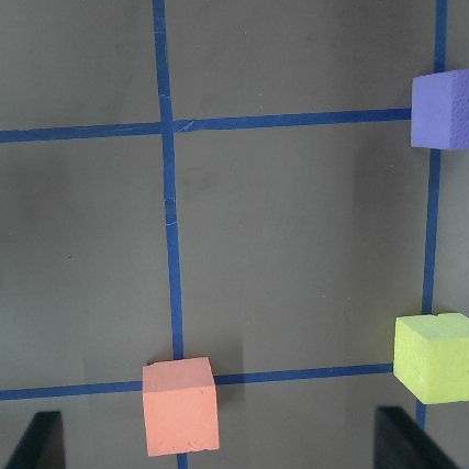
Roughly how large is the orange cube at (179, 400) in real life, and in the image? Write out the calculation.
Physical span ≈ 7.8 cm
Edge pixels: (176, 361), (184, 451)
Apparent span = √((184 - 176)² + (451 - 361)²) = 90 px
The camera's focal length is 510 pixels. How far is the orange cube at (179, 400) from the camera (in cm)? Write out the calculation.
Depth = focal length × physical span / apparent span = 510 × 7.8 / 90 = 44.2 cm
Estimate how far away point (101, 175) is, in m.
0.444
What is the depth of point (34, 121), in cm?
43.2
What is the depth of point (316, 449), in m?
0.508
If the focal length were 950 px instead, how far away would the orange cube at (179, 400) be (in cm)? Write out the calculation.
Depth = focal length × physical span / apparent span = 950 × 7.8 / 90 = 82.3 cm
